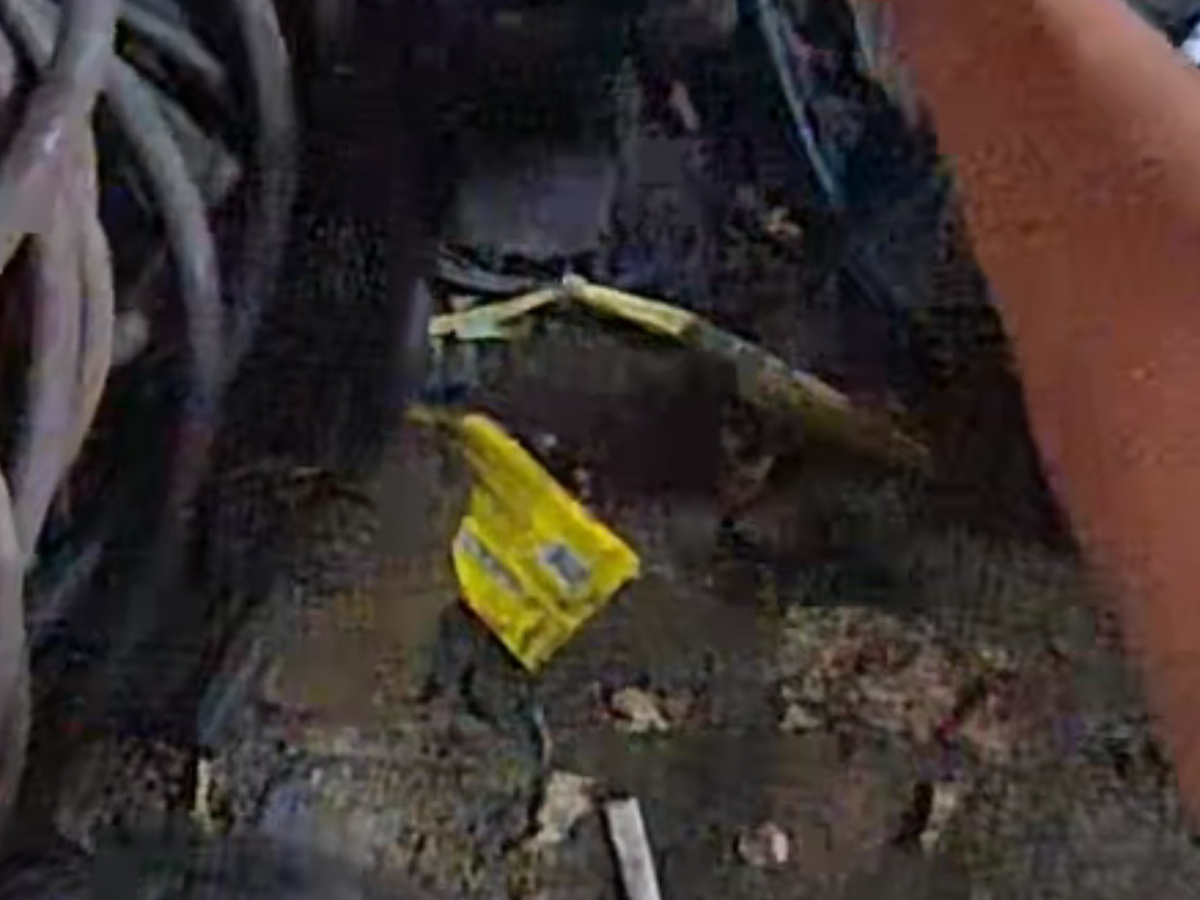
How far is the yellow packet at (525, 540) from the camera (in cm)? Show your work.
Edges: (413, 410), (604, 608)
Physical span ≈ 9.9 cm
Span in the image = √((604 - 413)² + (608 - 410)²) = 275 px
Focal length ≈ 1610 px
Distance from the camera = focal length · physical span / span in the image = 1610 · 9.9 / 275 = 58.0 cm
